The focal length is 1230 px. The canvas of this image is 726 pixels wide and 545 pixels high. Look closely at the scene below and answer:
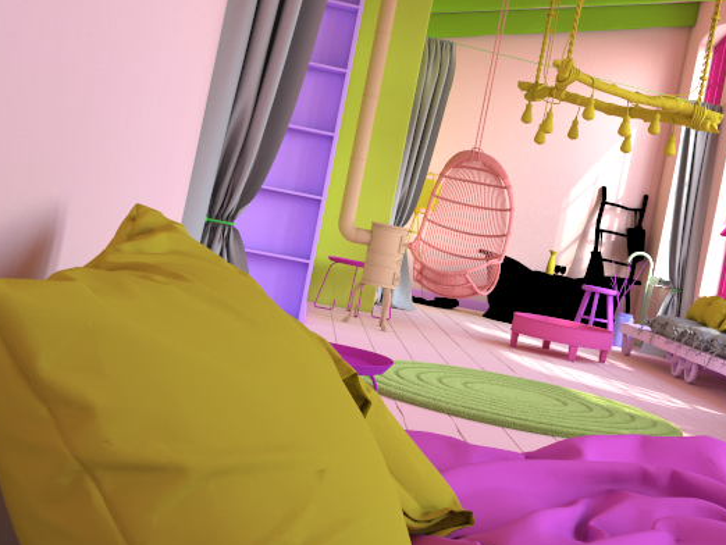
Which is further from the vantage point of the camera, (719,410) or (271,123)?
(719,410)

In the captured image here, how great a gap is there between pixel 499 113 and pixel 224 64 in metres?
10.4

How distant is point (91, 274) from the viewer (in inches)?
53.4

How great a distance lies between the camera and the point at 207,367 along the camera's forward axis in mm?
1330

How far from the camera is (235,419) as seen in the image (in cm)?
134

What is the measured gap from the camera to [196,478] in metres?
1.28

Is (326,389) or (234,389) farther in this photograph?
(326,389)

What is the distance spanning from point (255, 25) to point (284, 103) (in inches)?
11.6

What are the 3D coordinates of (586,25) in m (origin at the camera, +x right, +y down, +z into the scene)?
(2.62, -2.91, 14.30)

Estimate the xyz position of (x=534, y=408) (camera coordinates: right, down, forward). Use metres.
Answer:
(0.90, 0.71, 6.43)

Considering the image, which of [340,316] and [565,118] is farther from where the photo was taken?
[565,118]

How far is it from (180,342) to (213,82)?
3140mm

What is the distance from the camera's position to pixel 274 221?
9259 millimetres

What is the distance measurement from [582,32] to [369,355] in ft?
37.1

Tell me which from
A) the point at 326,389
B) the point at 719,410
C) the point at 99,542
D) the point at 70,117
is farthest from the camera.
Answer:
the point at 719,410

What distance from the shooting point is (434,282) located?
34.7ft

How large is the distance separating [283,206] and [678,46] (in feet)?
23.7

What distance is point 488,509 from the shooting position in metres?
2.36

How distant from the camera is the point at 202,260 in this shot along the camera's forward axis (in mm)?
1792

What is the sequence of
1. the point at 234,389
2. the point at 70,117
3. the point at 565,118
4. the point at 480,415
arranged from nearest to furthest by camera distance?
the point at 234,389
the point at 70,117
the point at 480,415
the point at 565,118

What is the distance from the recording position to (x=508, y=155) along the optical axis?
47.7ft

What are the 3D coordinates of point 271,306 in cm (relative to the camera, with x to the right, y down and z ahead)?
(-12, 5, 173)

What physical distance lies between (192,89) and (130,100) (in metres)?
1.16
